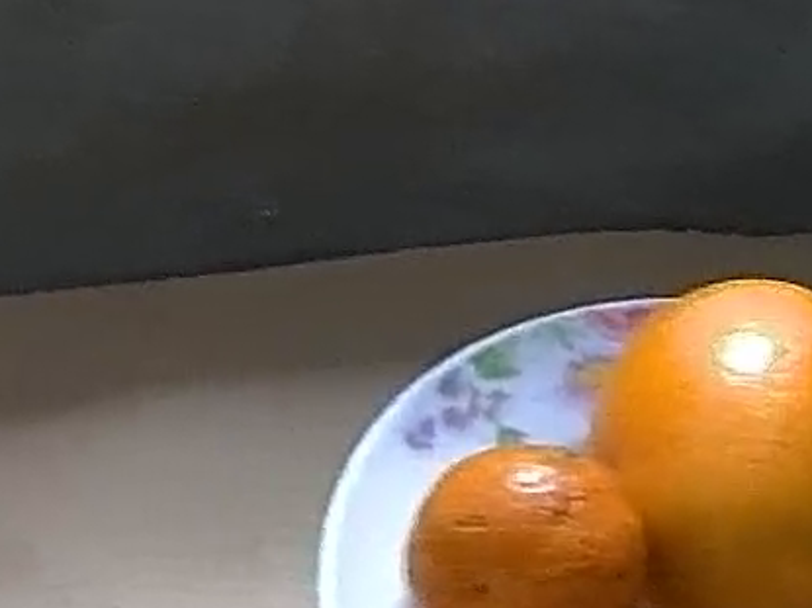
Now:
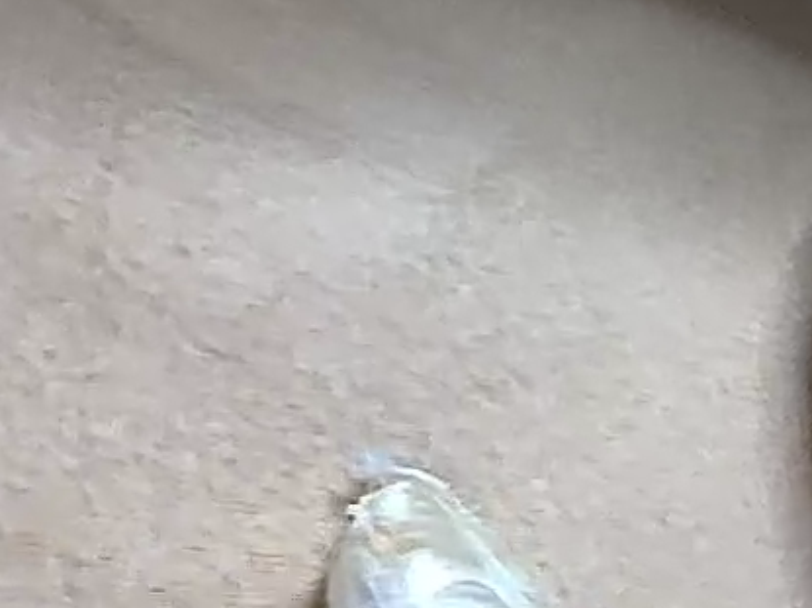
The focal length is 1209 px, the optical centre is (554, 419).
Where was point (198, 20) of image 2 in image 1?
out of view
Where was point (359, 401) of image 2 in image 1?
out of view
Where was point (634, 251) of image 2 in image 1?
out of view
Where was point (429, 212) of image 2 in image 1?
out of view
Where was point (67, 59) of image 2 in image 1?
out of view
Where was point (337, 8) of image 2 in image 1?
out of view
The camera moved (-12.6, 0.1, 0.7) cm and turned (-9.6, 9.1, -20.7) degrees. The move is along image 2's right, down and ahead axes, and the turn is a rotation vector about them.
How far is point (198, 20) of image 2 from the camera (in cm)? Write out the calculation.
In image 1: out of view, so can't triangulate
Estimated depth ≈ 16.6 cm
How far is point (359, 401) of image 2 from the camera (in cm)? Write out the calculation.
In image 1: out of view, so can't triangulate
Estimated depth ≈ 15.0 cm
